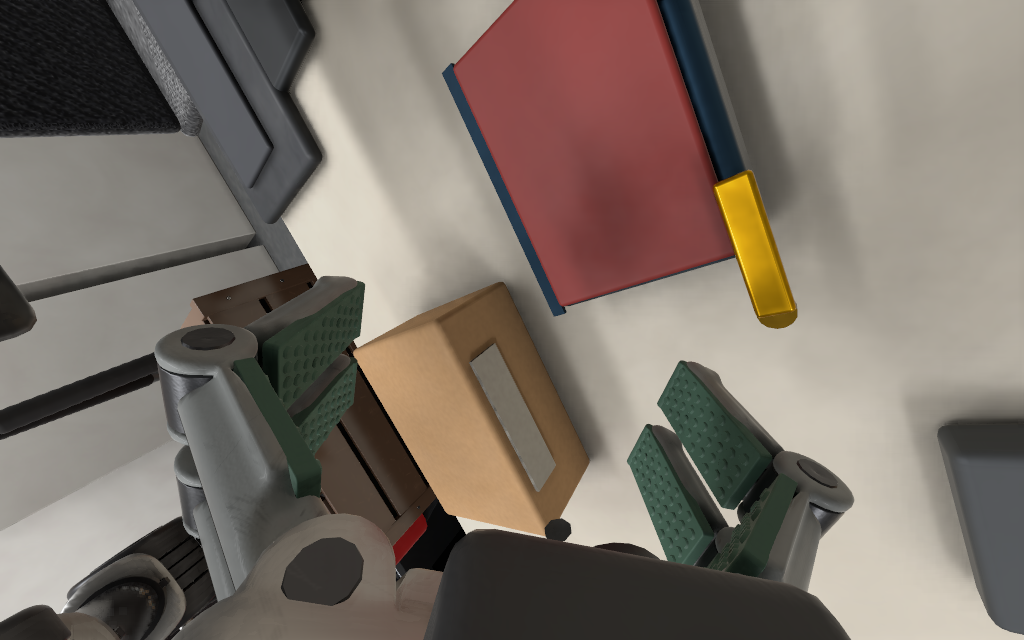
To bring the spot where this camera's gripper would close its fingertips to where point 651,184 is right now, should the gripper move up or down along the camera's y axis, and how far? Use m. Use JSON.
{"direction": "up", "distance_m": 0.087}

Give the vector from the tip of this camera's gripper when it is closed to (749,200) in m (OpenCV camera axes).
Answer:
(0.091, -0.068, 0.003)

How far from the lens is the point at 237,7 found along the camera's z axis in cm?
33.9

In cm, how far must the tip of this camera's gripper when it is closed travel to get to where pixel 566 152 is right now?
12.2

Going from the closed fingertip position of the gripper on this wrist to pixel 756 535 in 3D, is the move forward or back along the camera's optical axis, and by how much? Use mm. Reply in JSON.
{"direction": "back", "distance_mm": 70}

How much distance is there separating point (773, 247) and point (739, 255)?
0.011 metres

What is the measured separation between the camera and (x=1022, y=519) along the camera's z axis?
0.559 ft

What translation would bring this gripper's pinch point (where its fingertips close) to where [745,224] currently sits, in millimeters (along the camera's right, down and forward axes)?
(92, -60, 6)

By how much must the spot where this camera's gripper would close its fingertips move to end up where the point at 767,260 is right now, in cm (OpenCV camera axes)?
(10.1, -4.6, 0.7)

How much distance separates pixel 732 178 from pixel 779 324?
0.064 meters

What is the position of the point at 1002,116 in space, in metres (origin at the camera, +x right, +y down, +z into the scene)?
(0.196, -0.081, 0.144)

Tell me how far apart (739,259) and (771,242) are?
0.040 feet

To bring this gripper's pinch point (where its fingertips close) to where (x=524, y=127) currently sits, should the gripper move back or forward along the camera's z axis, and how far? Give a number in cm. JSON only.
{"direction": "forward", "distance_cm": 5.5}

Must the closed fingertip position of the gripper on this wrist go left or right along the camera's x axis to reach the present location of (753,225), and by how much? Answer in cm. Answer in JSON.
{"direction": "right", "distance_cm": 9.4}

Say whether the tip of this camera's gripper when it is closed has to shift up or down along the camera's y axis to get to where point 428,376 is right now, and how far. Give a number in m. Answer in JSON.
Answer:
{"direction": "down", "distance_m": 0.022}

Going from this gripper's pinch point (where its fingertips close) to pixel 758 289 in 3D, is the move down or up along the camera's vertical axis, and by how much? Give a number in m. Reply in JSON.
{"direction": "up", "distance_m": 0.035}

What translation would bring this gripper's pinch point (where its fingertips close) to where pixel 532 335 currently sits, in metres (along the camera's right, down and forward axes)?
(0.019, -0.009, 0.194)

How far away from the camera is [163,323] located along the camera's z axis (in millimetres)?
1819

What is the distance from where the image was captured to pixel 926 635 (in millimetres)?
246

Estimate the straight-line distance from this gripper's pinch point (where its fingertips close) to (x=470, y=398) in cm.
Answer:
14.1
